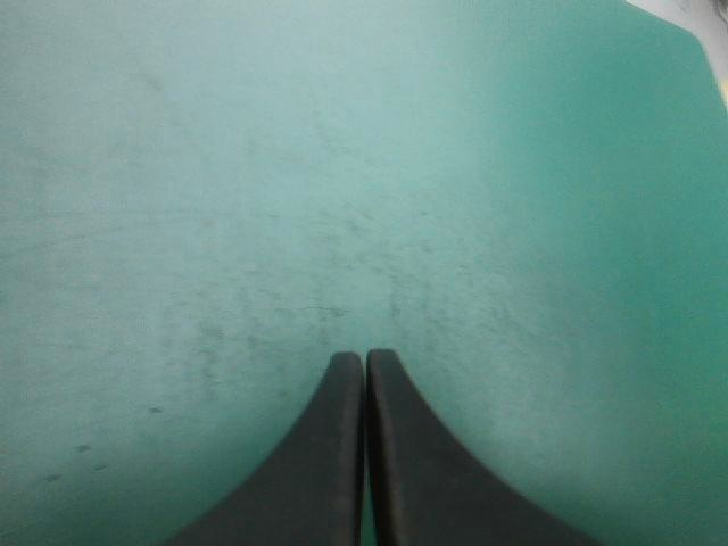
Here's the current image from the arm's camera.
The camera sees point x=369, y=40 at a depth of 0.410 metres.
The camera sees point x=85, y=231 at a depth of 0.259 metres.
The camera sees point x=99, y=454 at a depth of 0.232 metres.
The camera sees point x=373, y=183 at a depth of 0.366 metres.
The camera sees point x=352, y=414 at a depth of 0.091 metres.
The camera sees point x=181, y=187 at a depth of 0.292 metres.
